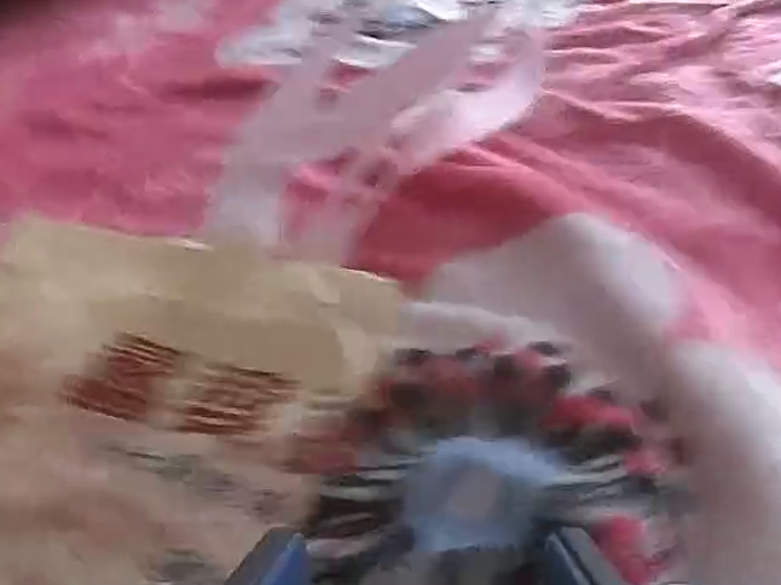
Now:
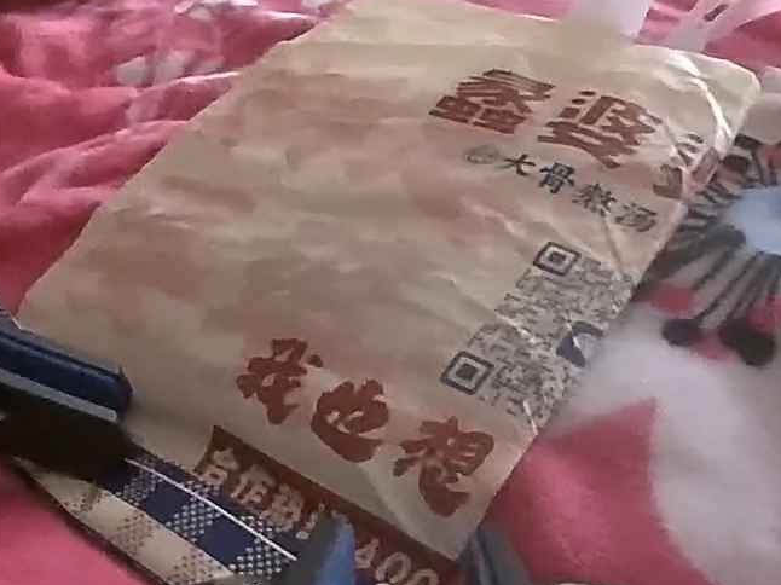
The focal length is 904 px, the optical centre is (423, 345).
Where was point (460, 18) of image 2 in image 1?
[95, 256]
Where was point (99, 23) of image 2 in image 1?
out of view
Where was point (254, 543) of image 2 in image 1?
out of view
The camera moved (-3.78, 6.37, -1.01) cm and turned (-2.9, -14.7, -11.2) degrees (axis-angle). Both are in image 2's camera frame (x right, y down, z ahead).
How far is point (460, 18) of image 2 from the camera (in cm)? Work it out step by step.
In image 1: (95, 256)
Lens distortion: too large to triangulate
Estimated depth ~ 30.5 cm
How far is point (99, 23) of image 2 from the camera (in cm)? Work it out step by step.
In image 1: out of view, so can't triangulate
Estimated depth ~ 41.8 cm
